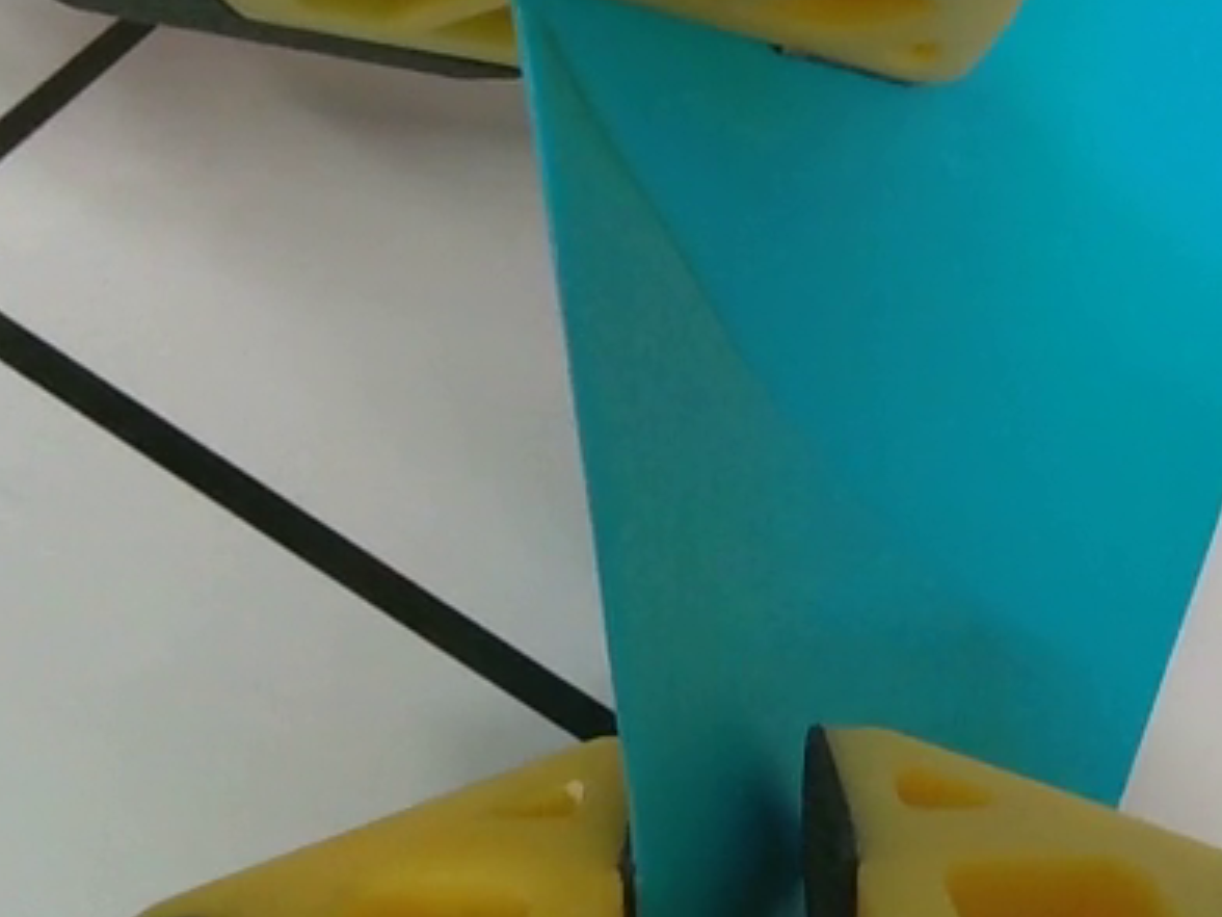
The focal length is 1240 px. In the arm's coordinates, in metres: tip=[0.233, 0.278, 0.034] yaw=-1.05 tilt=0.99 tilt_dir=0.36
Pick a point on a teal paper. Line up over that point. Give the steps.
Teal paper: pixel (921, 354)
Spot straight below the gripper: (743, 798)
Offset right in the image ≈ 0.017 m
Offset up in the image ≈ 0.038 m
Image right, in the arm's axes = (cos(yaw), sin(yaw)) = (cos(-1.05), sin(-1.05)) = (0.498, -0.867)
Image up, in the arm's axes = (-sin(yaw), cos(yaw)) = (0.867, 0.498)
Move = offset right * image right + offset up * image up = 0.017 * (0.498, -0.867) + 0.038 * (0.867, 0.498) = (0.041, 0.004) m
New position = tip + move = (0.233, 0.278) + (0.041, 0.004) = (0.274, 0.282) m
Distance to move = sqrt(0.041^2 + 0.004^2) = 0.041 m
Lined up already (within 0.02 m)? 0.041 >= 0.02, so no
